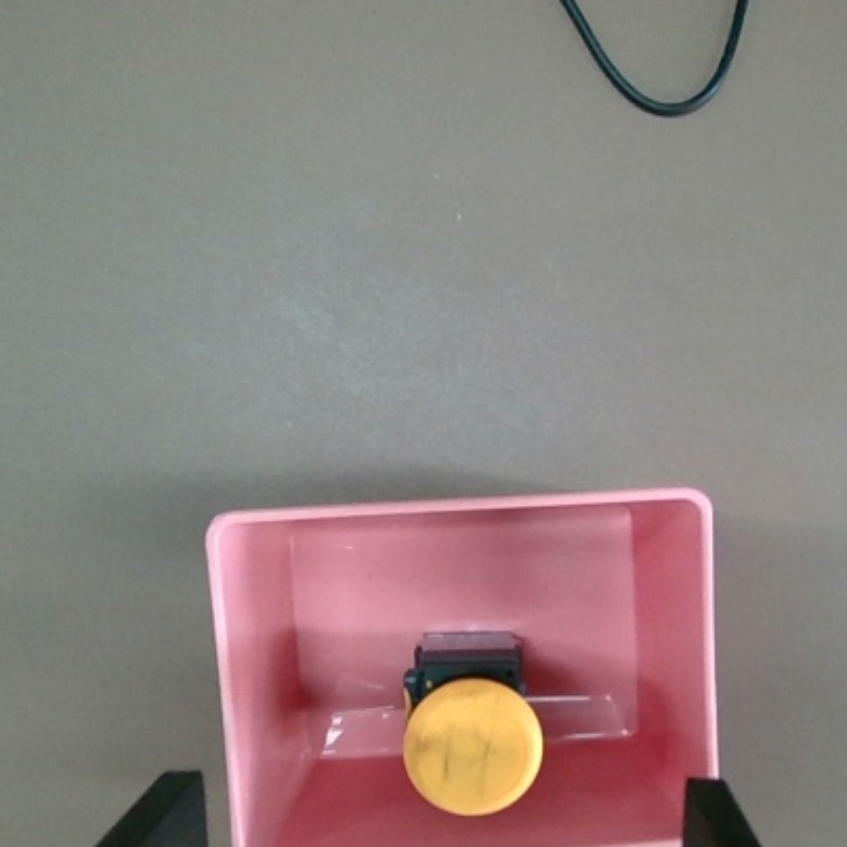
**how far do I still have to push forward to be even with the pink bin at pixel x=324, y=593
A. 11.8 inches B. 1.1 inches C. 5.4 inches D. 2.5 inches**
C. 5.4 inches

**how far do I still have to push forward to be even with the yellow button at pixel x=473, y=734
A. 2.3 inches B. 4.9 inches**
A. 2.3 inches

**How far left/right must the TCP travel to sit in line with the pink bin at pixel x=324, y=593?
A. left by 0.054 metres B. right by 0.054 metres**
A. left by 0.054 metres

